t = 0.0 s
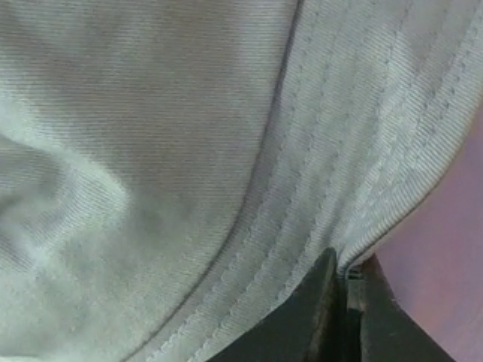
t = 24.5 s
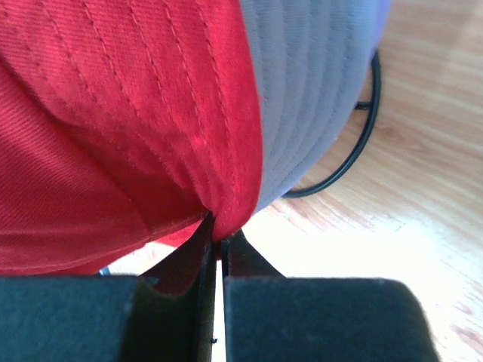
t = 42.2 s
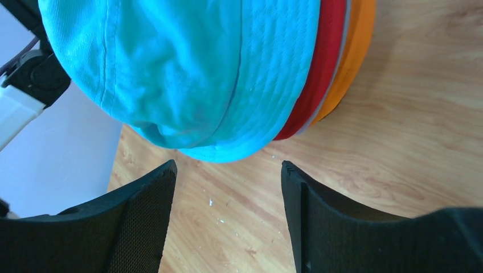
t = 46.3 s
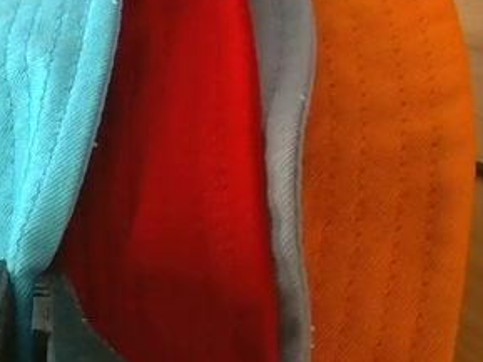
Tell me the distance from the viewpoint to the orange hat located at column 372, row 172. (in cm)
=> About 16.5 centimetres.
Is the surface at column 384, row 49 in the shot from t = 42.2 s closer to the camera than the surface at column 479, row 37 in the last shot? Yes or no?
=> Yes.
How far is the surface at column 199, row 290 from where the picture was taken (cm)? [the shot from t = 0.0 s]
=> About 14.4 centimetres.
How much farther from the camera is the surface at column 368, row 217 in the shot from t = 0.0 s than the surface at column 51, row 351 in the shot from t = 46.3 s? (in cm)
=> 4.1 centimetres.
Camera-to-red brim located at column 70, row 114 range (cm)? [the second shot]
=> About 8.1 centimetres.
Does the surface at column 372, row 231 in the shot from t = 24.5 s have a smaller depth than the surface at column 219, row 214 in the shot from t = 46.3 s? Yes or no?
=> No.
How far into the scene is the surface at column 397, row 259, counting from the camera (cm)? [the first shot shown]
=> About 14.9 centimetres.
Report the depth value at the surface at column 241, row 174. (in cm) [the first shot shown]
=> About 13.8 centimetres.
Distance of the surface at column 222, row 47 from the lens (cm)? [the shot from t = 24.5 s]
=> About 7.7 centimetres.
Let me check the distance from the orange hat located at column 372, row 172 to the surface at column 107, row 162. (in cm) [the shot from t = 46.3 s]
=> About 5.7 centimetres.
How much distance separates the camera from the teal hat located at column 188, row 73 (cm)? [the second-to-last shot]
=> About 15.1 centimetres.
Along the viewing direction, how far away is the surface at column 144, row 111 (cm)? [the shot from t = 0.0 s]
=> About 13.4 centimetres.
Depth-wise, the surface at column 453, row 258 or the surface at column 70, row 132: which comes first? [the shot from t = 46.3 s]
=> The surface at column 70, row 132.
